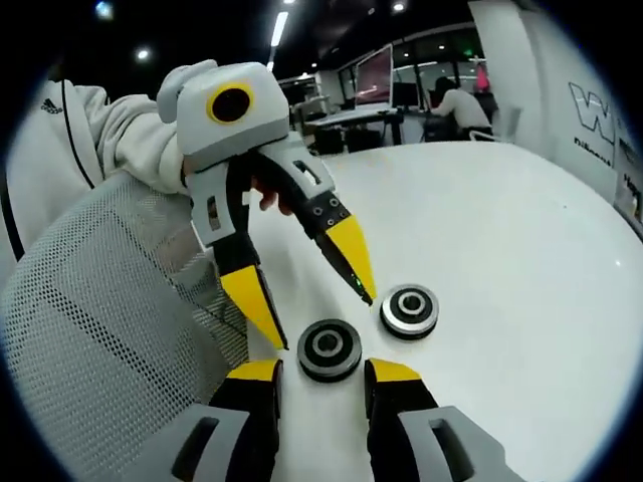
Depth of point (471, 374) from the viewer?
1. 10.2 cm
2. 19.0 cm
1
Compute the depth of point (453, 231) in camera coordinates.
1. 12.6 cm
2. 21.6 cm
2
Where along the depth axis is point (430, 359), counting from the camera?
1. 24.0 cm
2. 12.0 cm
2
